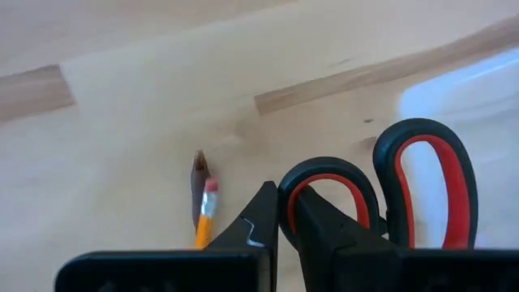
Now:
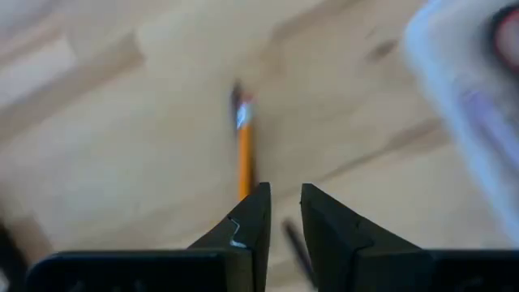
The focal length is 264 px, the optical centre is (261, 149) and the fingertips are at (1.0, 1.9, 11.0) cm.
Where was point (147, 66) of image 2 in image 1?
[79, 112]
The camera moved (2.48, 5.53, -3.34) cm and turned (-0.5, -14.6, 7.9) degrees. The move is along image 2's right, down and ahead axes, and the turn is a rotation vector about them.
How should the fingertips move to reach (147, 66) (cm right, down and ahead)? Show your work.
Same point in image 1: (79, 112)
Lens distortion: small
Corrected for the turn = (79, 112) rotated by (0.5, 14.6, -7.9) degrees = (162, 132)
Parallax in y = 132 - 66 = 66 px
Pixels from centre = 132 - 149 = -17 px
Depth = (focal length * move down - pixels from centre * move ahead) / parallax = (264 * 5.53 - (-17) * (-3.34)) / 66 = (1459.92 - 56.78) / 66 = 1403.14 / 66 = 21.3 cm
Right of the camera = (x - centre x) * depth / focal length = (147 - 261) * 21.3 / 264 = -9.2 cm
Down from the camera = (y - centre y) * depth / focal length = (66 - 149) * 21.3 / 264 = -6.7 cm
From the fingertips = (right, down, depth) - fingertips = (-9.2, -6.7, 21.3) - (1.0, 1.9, 11.0) = (-10.2, -8.6, 10.3) cm
Between the fingers? no
